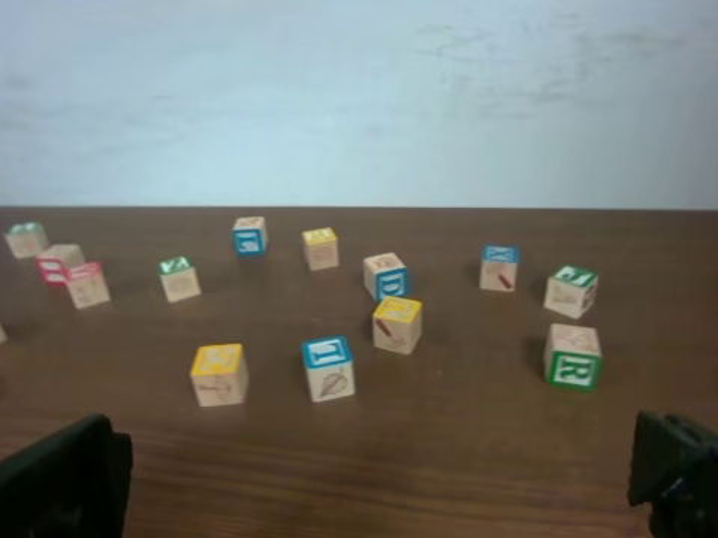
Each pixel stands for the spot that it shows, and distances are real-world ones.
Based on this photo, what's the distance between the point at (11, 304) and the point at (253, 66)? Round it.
0.36 m
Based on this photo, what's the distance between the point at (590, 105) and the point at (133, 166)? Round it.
0.58 m
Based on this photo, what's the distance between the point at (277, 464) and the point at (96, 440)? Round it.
0.24 m
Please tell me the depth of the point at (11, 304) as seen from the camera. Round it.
0.48 m
